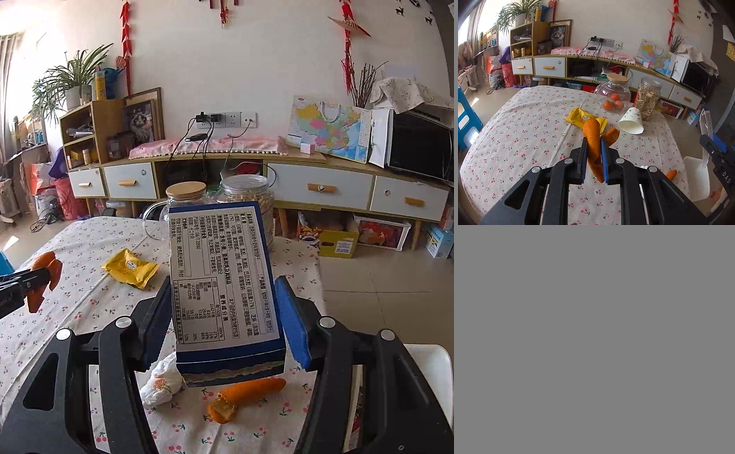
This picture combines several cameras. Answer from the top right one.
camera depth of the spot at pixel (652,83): 331 mm
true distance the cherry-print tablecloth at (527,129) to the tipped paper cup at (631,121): 327 mm
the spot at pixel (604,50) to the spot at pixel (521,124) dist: 885 mm
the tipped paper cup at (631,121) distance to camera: 309 mm
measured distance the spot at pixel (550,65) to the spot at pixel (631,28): 900 mm
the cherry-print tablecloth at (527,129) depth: 289 mm
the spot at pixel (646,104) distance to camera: 364 mm
